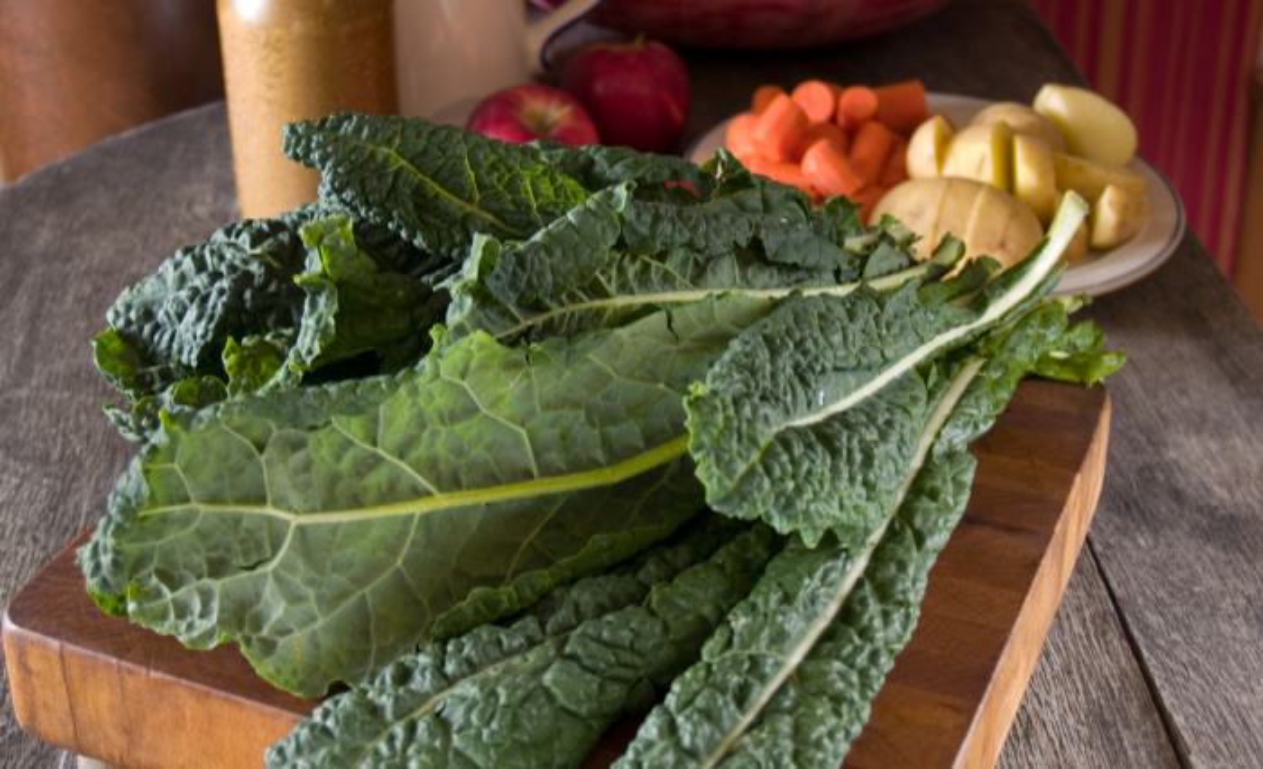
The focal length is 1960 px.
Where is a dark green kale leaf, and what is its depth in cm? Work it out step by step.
Position in the image: (433, 179)
Edges: (285, 147), (571, 208)
Span in the image = √((571 - 285)² + (208 - 147)²) = 292 px
Actual span ≈ 12.0 cm
Depth = focal length · actual span / span in the image = 1960 · 12.0 / 292 = 80.5 cm
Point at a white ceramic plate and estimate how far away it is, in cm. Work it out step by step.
Position in the image: (1090, 268)
Edges: (715, 127), (1173, 250)
Span in the image = √((1173 - 715)² + (250 - 127)²) = 474 px
Actual span ≈ 26.1 cm
Depth = focal length · actual span / span in the image = 1960 · 26.1 / 474 = 107.9 cm
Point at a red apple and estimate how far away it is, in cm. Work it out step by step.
Position in the image: (533, 116)
Edges: (473, 111), (594, 123)
Span in the image = √((594 - 473)² + (123 - 111)²) = 122 px
Actual span ≈ 7.4 cm
Depth = focal length · actual span / span in the image = 1960 · 7.4 / 122 = 118.9 cm
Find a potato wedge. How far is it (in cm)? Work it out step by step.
Position in the image: (964, 217)
Edges: (883, 197), (1041, 237)
Span in the image = √((1041 - 883)² + (237 - 197)²) = 163 px
Actual span ≈ 8.6 cm
Depth = focal length · actual span / span in the image = 1960 · 8.6 / 163 = 103.4 cm
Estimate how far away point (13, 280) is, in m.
1.13
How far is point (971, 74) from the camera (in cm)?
141.4
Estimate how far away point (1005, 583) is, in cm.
80.2
